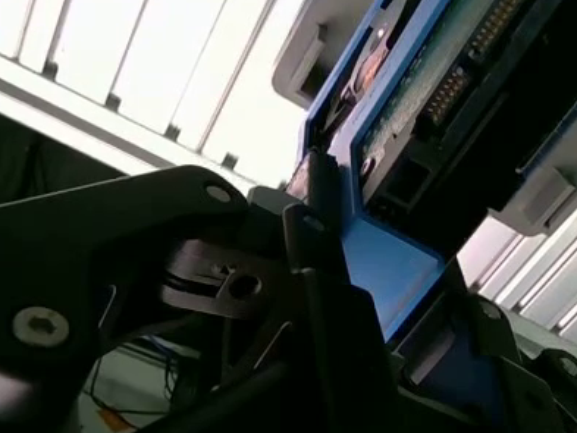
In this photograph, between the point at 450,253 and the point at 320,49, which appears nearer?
the point at 450,253

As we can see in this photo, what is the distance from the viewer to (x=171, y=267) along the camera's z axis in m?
0.11

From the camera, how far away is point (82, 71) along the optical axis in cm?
36.4

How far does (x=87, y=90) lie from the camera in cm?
36.9

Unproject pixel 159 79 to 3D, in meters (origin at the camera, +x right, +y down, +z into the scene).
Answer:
(-0.078, -0.082, 0.363)

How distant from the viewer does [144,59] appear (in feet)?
1.18

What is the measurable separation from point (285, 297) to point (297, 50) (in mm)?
263

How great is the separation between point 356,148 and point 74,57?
257 mm

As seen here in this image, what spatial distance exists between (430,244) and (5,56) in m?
0.32

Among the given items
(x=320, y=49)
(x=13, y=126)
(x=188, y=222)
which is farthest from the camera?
(x=13, y=126)

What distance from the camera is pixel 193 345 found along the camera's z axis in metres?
1.23

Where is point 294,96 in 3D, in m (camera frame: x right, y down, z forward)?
(0.004, -0.071, 0.352)

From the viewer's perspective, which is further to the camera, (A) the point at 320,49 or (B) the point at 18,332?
(A) the point at 320,49

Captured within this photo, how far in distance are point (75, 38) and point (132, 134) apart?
6.3cm

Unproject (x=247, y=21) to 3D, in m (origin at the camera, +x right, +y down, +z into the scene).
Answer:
(-0.023, -0.111, 0.343)

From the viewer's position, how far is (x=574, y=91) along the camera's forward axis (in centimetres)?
11.7

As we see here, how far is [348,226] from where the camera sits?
5.28 inches

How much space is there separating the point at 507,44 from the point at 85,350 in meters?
0.10

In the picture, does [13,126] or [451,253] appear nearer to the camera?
[451,253]

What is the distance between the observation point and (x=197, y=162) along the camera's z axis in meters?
0.39

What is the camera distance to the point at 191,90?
36.5cm

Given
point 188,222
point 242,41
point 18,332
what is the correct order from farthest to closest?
point 242,41 → point 188,222 → point 18,332

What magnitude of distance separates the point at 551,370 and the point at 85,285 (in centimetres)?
9.3
